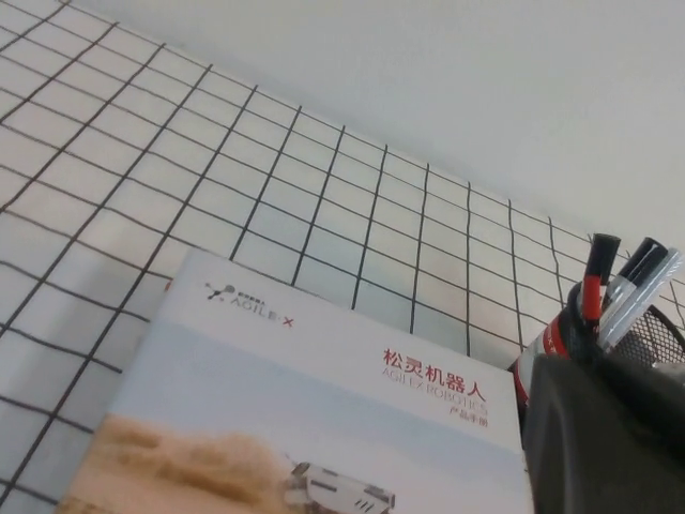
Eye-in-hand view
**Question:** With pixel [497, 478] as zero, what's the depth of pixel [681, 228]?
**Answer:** about 34.7 cm

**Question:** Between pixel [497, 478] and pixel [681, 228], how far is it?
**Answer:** about 47.1 cm

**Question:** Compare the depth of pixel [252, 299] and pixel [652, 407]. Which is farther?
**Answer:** pixel [252, 299]

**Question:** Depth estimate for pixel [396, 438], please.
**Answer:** about 33.7 cm

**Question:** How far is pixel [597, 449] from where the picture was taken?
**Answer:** about 7.9 cm

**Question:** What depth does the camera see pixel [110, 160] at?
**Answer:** about 51.5 cm

